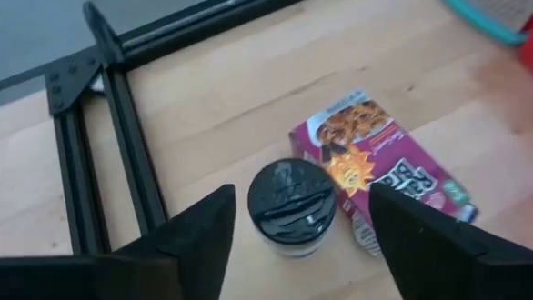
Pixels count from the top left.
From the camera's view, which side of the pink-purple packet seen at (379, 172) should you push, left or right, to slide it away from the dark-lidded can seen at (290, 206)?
left

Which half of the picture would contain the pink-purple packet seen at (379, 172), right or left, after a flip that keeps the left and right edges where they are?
right

